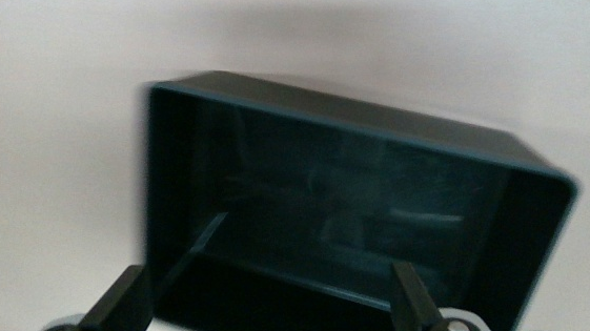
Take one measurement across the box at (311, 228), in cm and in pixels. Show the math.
Physical size: about 30.4 cm
Endpoints: (147, 193), (537, 277)
Size in pixels = sqrt((537 - 147)^2 + (277 - 193)^2) = 399 px
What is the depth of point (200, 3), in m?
0.393
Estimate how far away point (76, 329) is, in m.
0.108
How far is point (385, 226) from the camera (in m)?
0.407
